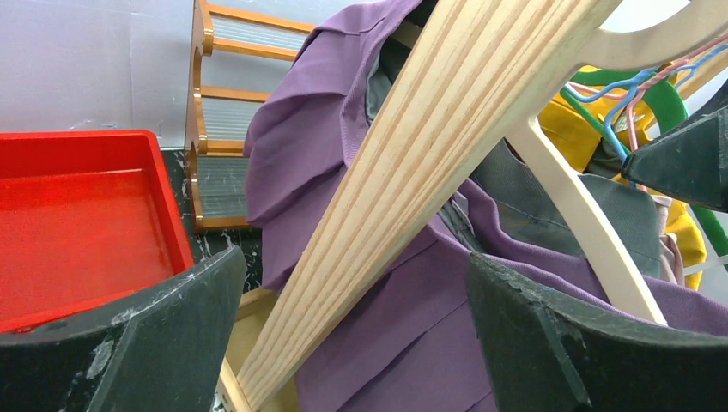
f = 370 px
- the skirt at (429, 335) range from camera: 26.5 cm
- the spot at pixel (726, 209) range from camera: 20.9 cm
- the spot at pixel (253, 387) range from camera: 40.2 cm
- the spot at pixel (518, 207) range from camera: 24.5 cm
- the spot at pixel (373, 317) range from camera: 30.7 cm
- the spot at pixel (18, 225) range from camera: 50.5 cm
